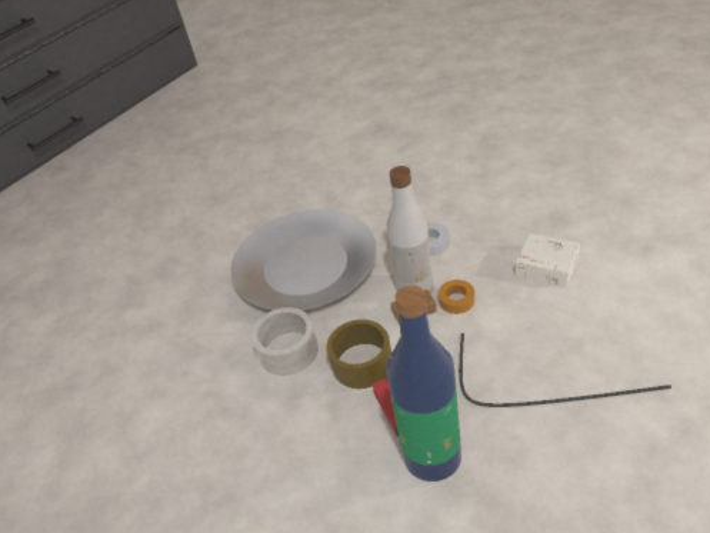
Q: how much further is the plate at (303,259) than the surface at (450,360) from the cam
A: 45 centimeters behind.
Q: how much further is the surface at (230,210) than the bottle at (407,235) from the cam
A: 35 centimeters behind.
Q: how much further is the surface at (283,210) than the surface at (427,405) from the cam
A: 57 centimeters behind.
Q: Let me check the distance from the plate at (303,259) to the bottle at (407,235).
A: Roughly 27 centimeters in a straight line.
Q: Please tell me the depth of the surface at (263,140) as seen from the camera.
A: I'd estimate 151 centimeters.
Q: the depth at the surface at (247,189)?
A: Looks like 139 centimeters.
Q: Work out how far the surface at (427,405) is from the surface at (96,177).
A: Around 106 centimeters, point to point.
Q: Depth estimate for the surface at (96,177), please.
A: Roughly 151 centimeters.
